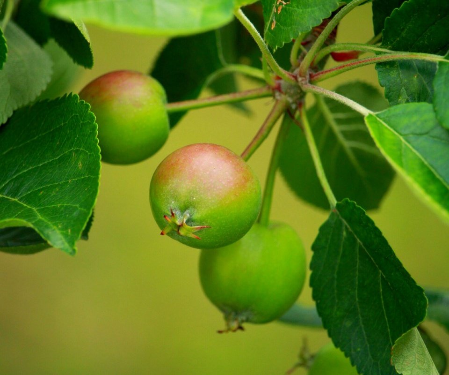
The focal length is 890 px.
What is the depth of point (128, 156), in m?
0.213
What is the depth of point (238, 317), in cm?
22.4
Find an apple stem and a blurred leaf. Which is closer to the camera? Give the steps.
Apple stem: at (272, 175), depth: about 23.1 cm
Blurred leaf: at (338, 152), depth: about 28.2 cm
Depths: 23.1 < 28.2
Closer to the camera: apple stem
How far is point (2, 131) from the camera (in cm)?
20.9
